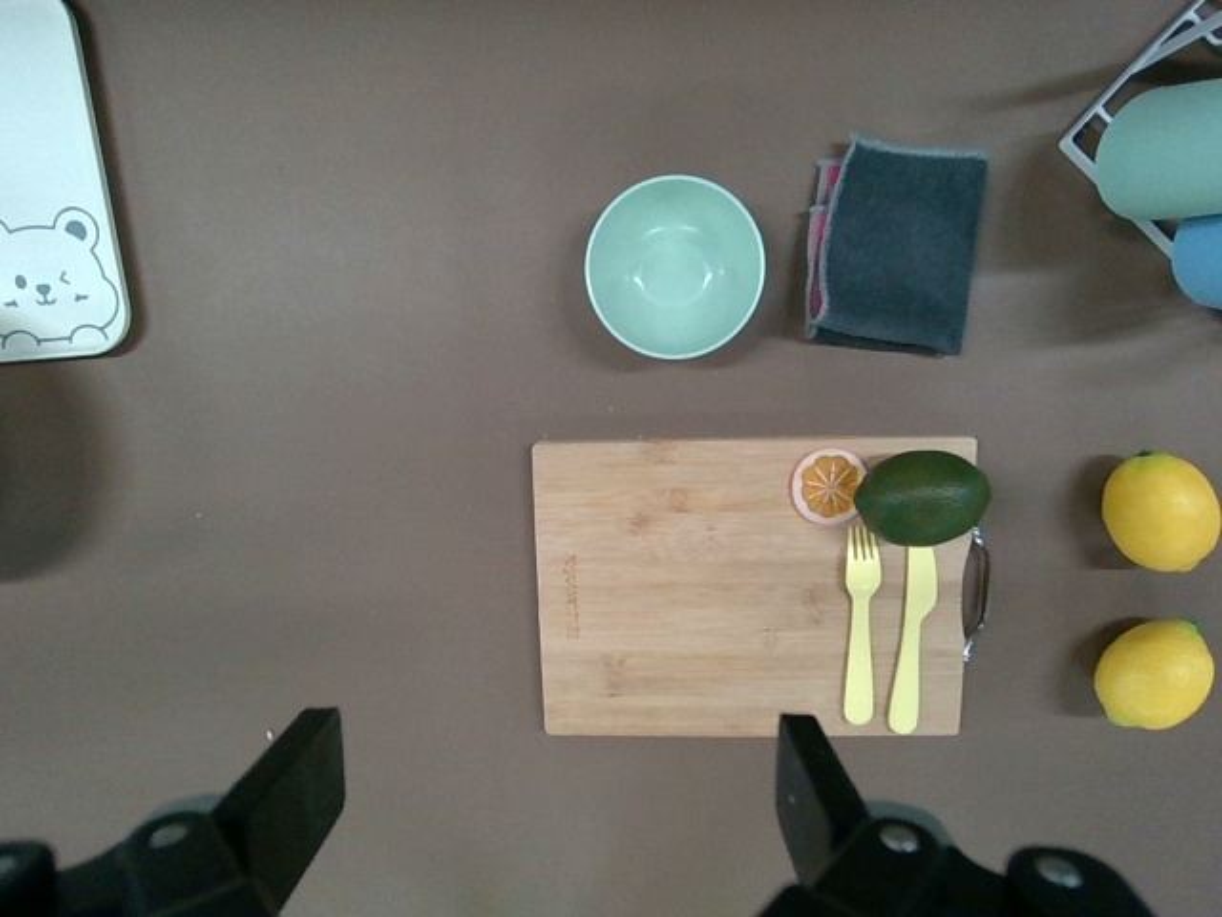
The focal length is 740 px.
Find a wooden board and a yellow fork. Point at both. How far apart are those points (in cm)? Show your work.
Wooden board: at (753, 583), depth ≈ 56.7 cm
Yellow fork: at (862, 623), depth ≈ 56.4 cm
Gap across the image ≈ 8.8 cm
Depth gap = 56.7 − 56.4 = 0.3 cm
Total distance = √(gap across the image² + depth gap²) = √(8.8² + 0.3²) = 8.8 cm
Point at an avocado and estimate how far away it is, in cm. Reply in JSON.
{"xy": [923, 497], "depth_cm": 49.0}
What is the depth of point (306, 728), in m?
0.137
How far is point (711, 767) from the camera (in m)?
0.607
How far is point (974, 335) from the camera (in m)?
0.541
